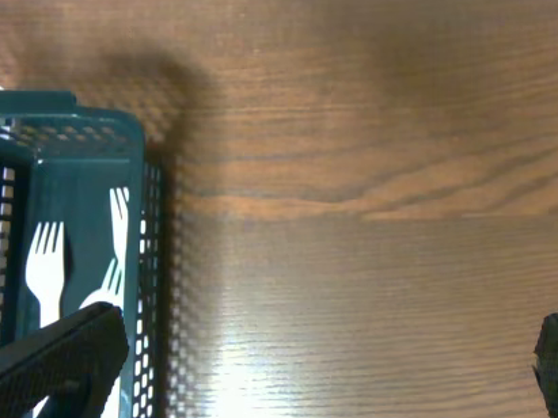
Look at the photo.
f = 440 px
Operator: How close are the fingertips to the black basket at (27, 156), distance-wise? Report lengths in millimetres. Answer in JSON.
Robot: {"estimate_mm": 315}
